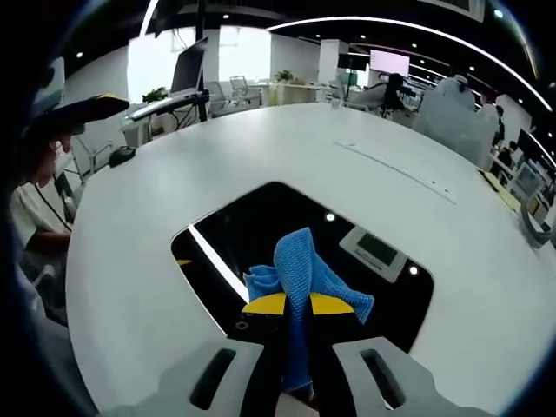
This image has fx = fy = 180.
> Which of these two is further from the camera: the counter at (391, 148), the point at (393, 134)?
point at (393, 134)
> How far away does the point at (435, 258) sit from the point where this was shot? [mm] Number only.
158
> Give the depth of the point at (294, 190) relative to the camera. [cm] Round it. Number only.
23
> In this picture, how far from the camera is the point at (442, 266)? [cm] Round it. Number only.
15
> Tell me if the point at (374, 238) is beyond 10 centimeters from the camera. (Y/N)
Y
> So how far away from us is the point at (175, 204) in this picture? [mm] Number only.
212
